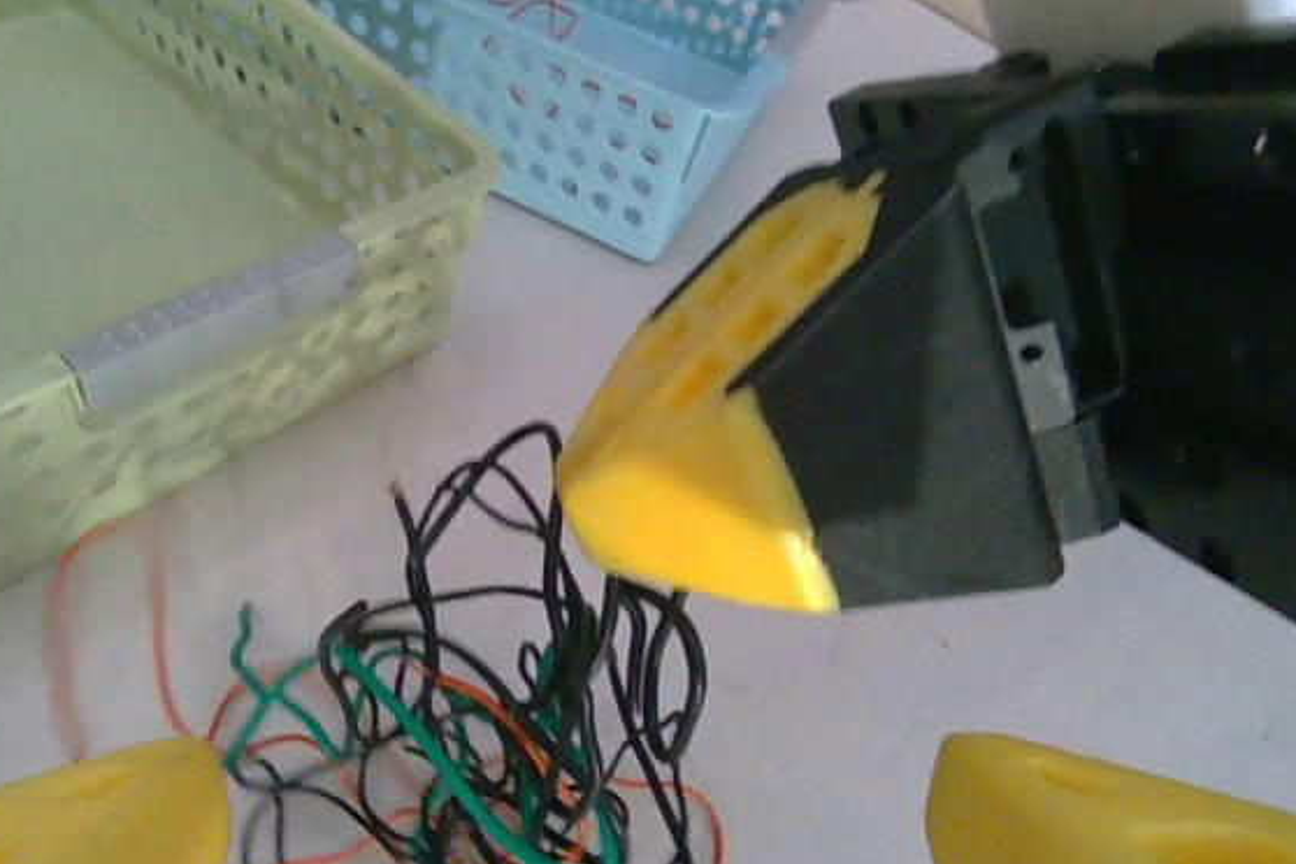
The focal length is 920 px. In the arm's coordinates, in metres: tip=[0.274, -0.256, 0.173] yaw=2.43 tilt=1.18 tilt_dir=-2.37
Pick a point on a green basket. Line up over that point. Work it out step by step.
Green basket: at (135, 212)
Where the gripper would land: below the picture
Offset right in the picture ≈ -0.141 m
Offset up in the picture ≈ 0.264 m
Picture right, in the arm's axes = (cos(yaw), sin(yaw)) = (cos(2.43), sin(2.43)) = (-0.757, 0.653)
Picture up, in the arm's axes = (-sin(yaw), cos(yaw)) = (-0.653, -0.757)
Move = offset right × picture right + offset up × picture up = -0.141 × (-0.757, 0.653) + 0.264 × (-0.653, -0.757) = (-0.066, -0.292) m
Goal = tip + move = (0.274, -0.256) + (-0.066, -0.292) = (0.208, -0.548) m
Distance to move = √((-0.066)² + (-0.292)²) = 0.299 m
Lined up already (within 0.02 m)? 0.299 ≥ 0.02, so no
